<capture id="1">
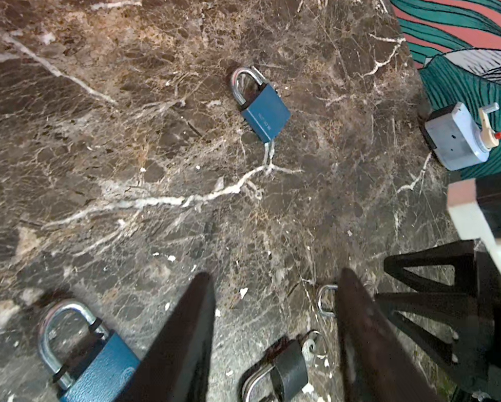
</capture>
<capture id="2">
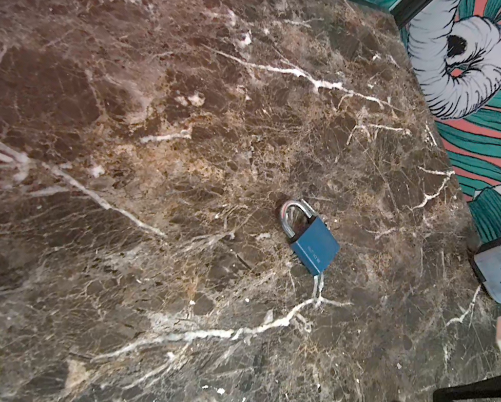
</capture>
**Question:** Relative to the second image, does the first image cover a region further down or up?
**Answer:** Down

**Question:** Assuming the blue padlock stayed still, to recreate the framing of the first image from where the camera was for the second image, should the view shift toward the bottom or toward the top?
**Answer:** Toward the bottom

